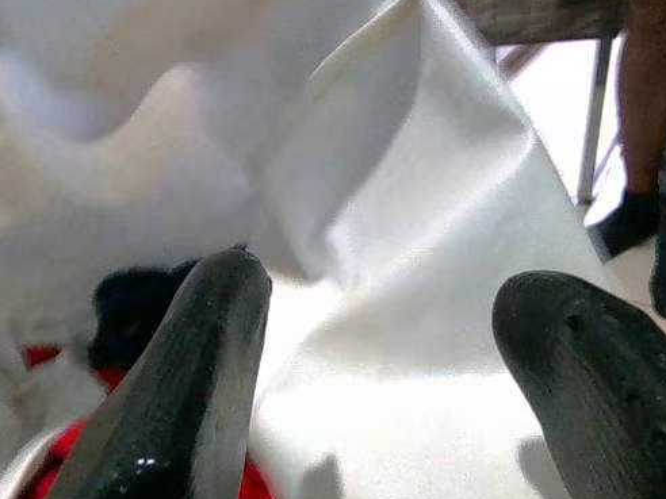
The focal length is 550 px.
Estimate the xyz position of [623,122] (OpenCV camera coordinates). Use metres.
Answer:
(0.483, -0.212, 0.899)

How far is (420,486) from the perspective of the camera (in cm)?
13.9

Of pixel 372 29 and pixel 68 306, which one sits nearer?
pixel 372 29

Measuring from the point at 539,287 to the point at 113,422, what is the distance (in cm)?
6.7

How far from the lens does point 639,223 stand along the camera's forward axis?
0.940 metres

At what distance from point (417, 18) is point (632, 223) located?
35.27 inches

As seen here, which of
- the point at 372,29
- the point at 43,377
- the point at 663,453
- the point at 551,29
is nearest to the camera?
the point at 663,453

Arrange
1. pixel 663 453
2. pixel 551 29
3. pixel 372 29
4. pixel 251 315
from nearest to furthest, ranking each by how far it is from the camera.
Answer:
1. pixel 663 453
2. pixel 251 315
3. pixel 372 29
4. pixel 551 29

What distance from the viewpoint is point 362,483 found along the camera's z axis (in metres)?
0.147

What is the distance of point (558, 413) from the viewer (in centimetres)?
8.3

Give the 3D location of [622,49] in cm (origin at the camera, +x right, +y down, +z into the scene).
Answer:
(46.0, -31.9, 86.0)

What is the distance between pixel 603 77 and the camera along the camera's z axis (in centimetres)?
90.8

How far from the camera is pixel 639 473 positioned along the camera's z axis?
0.063 meters

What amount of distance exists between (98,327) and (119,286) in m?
0.034

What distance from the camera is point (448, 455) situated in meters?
0.143

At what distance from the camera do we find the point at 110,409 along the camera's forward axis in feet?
0.209

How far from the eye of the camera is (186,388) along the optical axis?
0.209 feet

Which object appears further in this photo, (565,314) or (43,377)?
(43,377)

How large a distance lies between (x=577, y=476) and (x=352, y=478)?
82 millimetres

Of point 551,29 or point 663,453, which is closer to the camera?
point 663,453

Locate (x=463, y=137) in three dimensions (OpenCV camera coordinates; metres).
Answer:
(0.044, -0.037, 0.182)

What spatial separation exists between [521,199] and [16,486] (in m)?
0.318
